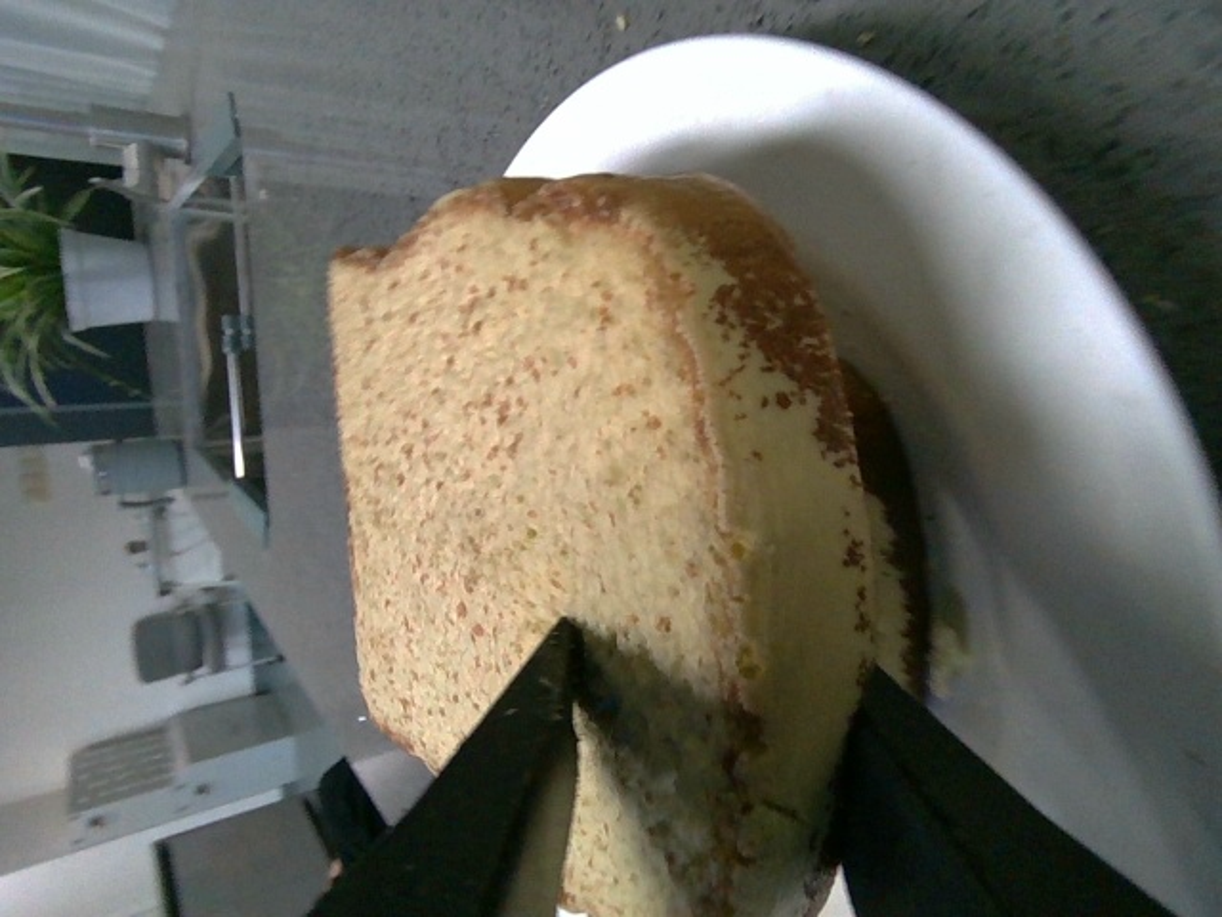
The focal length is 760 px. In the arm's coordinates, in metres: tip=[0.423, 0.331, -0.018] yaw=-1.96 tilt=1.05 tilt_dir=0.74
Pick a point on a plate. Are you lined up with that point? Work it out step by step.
Plate: at (1066, 486)
Going straight down, the gripper lands at: (671, 638)
Error right in the picture ≈ 0.031 m
Error up in the picture ≈ 0.024 m
Picture right, in the arm's axes = (cos(yaw), sin(yaw)) = (cos(-1.96), sin(-1.96)) = (-0.379, -0.925)
Picture up, in the arm's axes = (-sin(yaw), cos(yaw)) = (0.925, -0.379)
Move = error right · picture right + error up · picture up = 0.031 · (-0.379, -0.925) + 0.024 · (0.925, -0.379) = (0.010, -0.038) m
New position = tip + move = (0.423, 0.331) + (0.010, -0.038) = (0.433, 0.293) m
Distance to move = √(0.010² + (-0.038)²) = 0.039 m
Lined up (within 0.02 m)? 0.039 ≥ 0.02, so no
